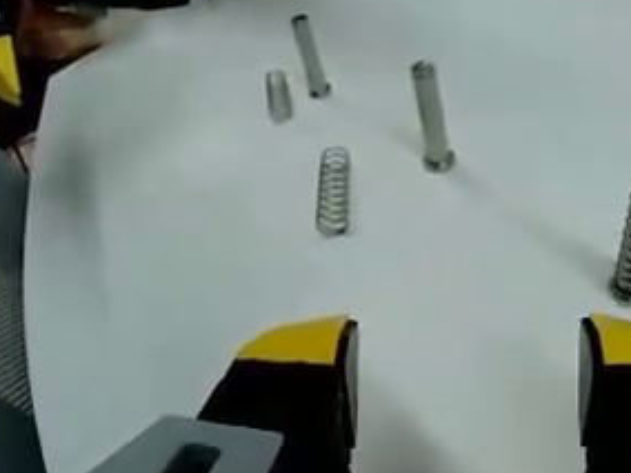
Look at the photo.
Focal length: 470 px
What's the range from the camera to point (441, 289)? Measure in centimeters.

18.8

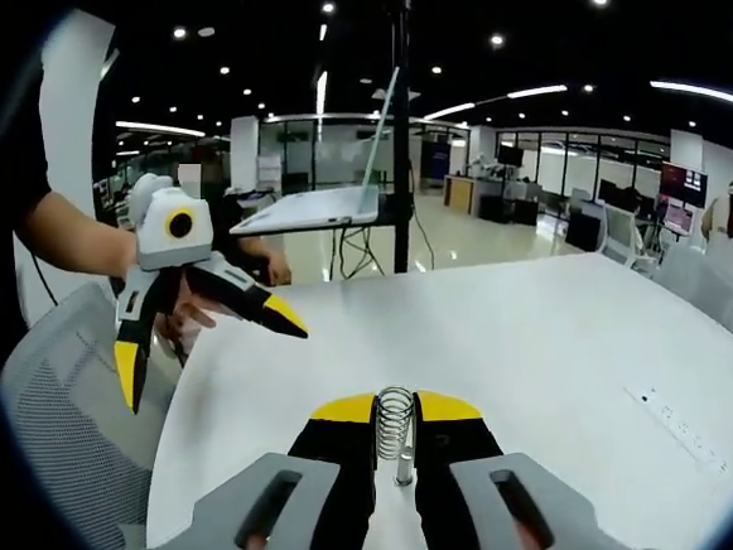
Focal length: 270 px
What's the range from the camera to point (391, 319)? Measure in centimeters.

42.0

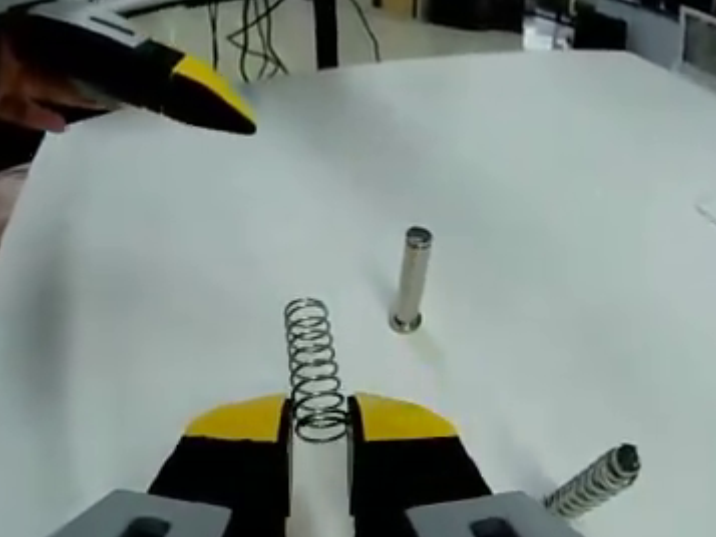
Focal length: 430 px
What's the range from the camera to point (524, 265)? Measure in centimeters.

25.7

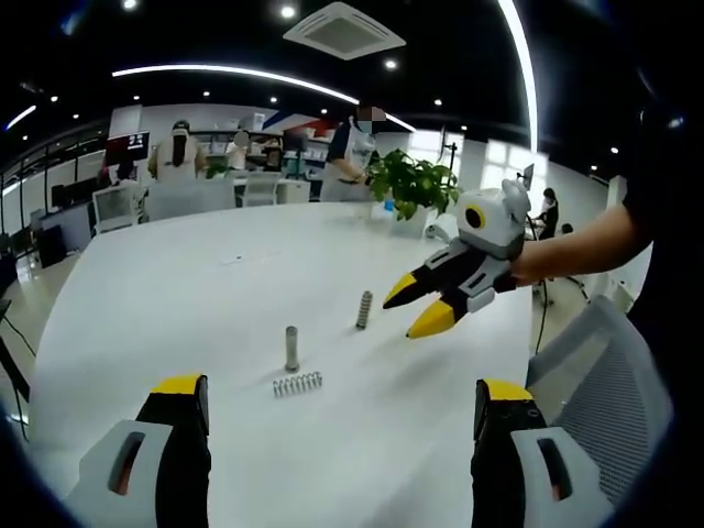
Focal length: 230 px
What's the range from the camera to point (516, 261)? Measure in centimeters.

21.7

